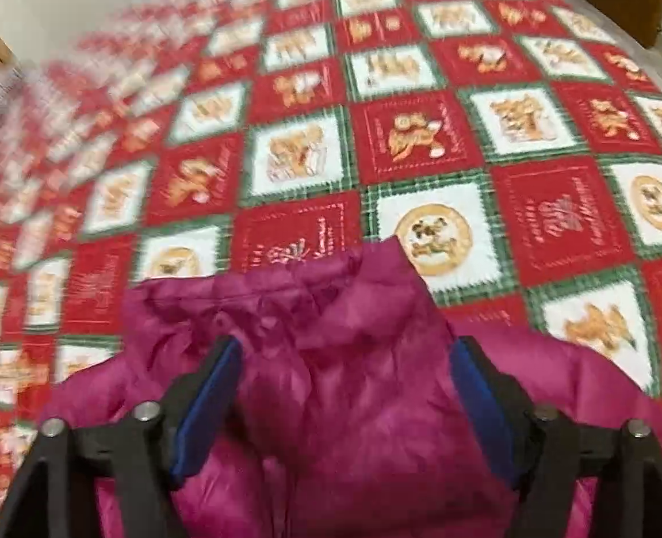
closer one (the jacket at (354,432), the spot at (251,118)): jacket at (354,432)
closer one (the spot at (614,287), the spot at (105,205)): spot at (614,287)
closer one (the spot at (73,243), the spot at (565,130)): spot at (565,130)
closer one (the spot at (260,413), the spot at (245,234)): spot at (260,413)
measured distance the spot at (614,287) to the jacket at (354,432) (inches): 7.4
line length the spot at (105,205) to the spot at (565,130) (inches): 17.5
straight-line distance the spot at (245,234) to the spot at (260,413) (inches): 5.4
the spot at (251,118) to the spot at (73,243) straight line (inches): 9.2
